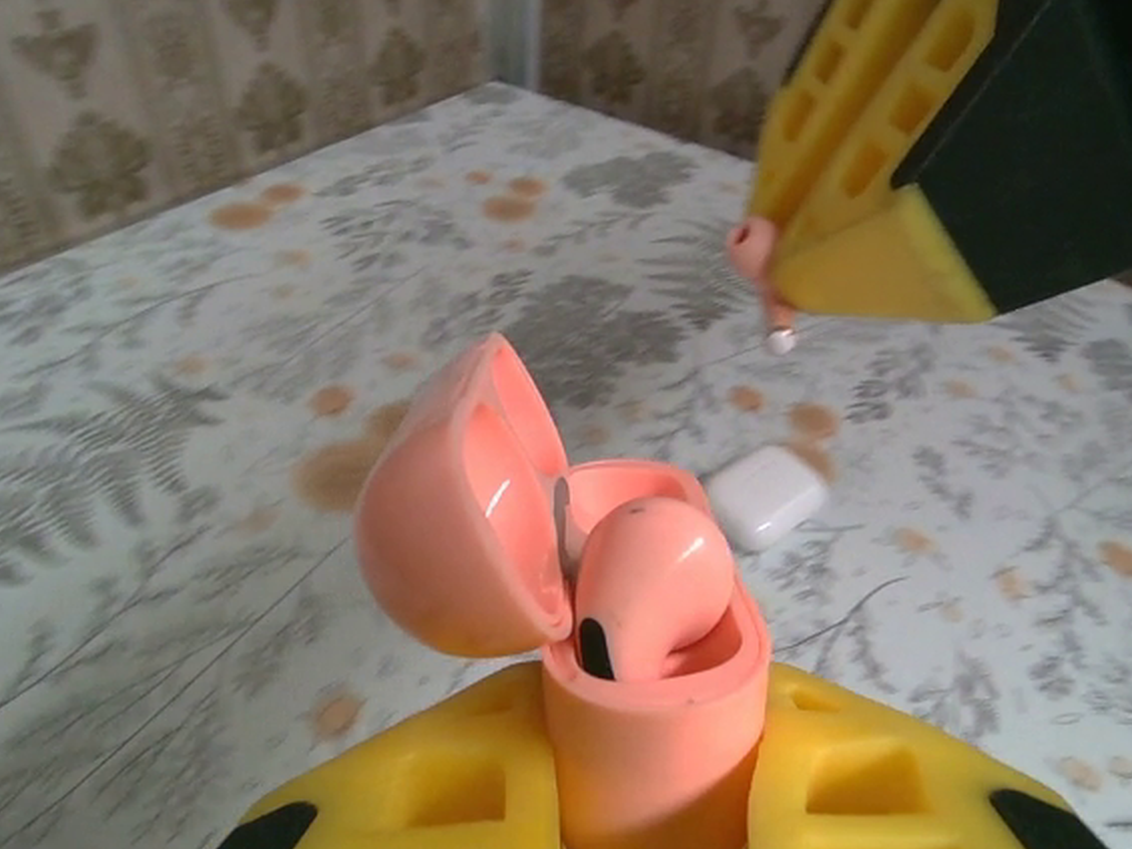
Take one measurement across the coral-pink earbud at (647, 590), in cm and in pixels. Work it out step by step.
Physical size ≈ 1.5 cm
Opposite edges: (577, 590), (731, 590)
Apparent size = 731 − 577 = 154 px
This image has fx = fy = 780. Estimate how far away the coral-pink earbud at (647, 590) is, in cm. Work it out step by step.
Depth = focal length × physical size / apparent size = 780 × 1.5 / 154 = 7.6 cm
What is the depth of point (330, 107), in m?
0.656
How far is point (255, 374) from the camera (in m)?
0.409
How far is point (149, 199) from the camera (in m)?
0.549
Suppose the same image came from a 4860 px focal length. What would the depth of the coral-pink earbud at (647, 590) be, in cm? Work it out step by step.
Depth = focal length × physical size / apparent size = 4860 × 1.5 / 154 = 47.3 cm
